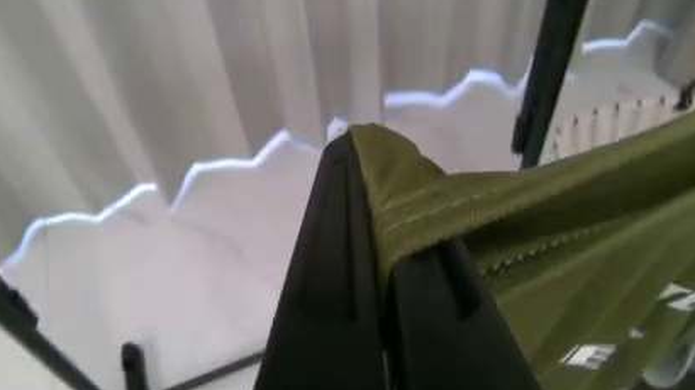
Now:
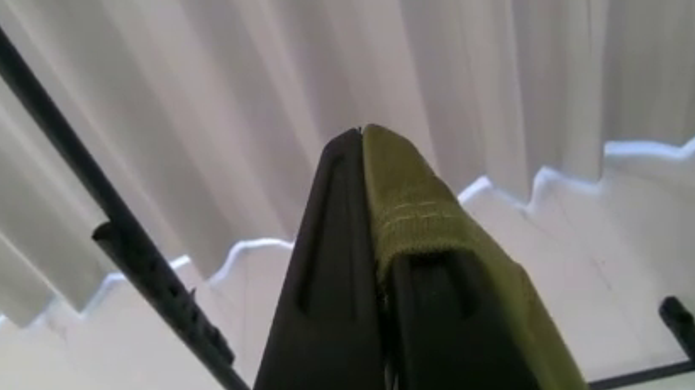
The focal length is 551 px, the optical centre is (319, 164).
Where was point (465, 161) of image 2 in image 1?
[265, 115]
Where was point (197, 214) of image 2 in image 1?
out of view
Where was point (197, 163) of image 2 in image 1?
out of view
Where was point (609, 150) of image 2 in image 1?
[388, 100]
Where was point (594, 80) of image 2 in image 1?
[372, 37]
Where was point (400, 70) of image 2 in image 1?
[197, 25]
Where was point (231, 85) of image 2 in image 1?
[10, 40]
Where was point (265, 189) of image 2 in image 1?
[59, 154]
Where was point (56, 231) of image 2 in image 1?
out of view
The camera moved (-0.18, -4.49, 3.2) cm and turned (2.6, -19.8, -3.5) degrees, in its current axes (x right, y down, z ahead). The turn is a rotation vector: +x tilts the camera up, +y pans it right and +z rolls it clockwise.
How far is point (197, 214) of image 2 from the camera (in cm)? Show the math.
Same point in image 1: out of view, so can't triangulate
Estimated depth ≈ 138.3 cm
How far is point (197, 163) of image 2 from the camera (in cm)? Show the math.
Same point in image 1: out of view, so can't triangulate
Estimated depth ≈ 131.7 cm
